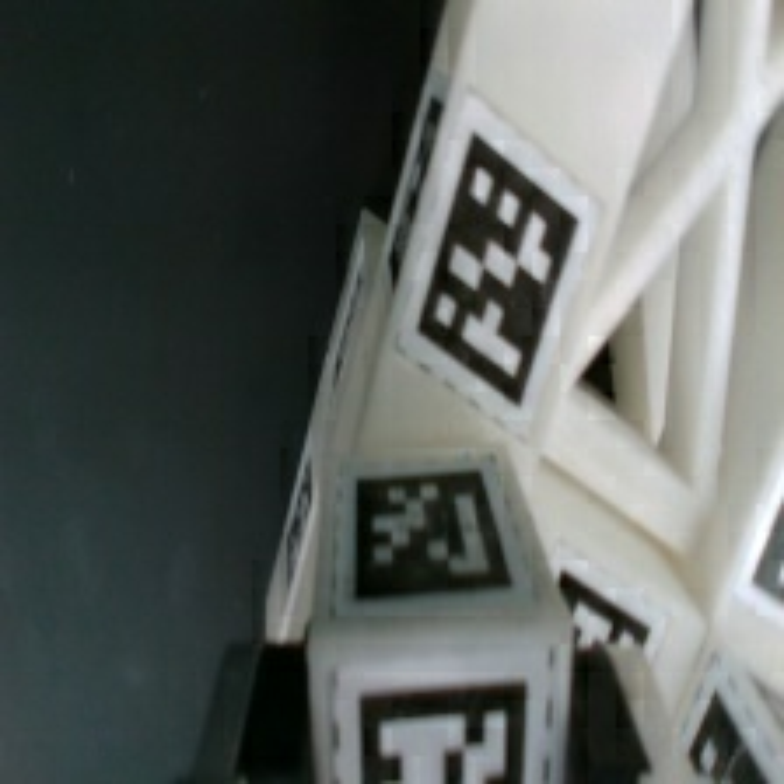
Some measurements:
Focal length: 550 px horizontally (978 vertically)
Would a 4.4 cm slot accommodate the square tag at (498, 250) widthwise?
yes
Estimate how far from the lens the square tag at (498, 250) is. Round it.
10 cm
